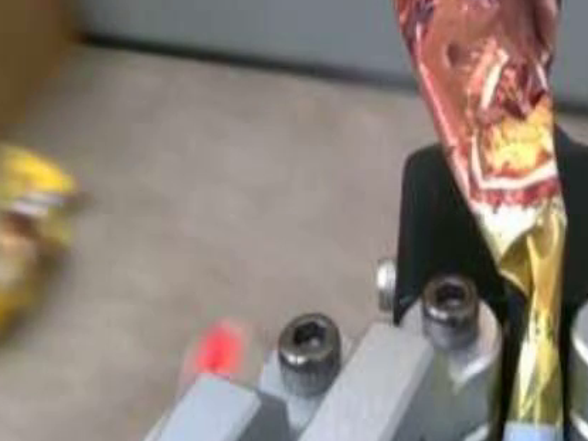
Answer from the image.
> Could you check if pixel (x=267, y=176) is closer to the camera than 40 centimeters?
No.
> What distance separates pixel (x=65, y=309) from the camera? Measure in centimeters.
Around 72.7 centimeters.
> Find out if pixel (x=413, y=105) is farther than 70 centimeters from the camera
Yes.
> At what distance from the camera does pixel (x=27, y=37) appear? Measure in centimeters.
Around 95.4 centimeters.
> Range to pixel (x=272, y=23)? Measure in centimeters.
Around 90.2 centimeters.
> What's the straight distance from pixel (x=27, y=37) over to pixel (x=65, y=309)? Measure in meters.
Around 0.352 meters.
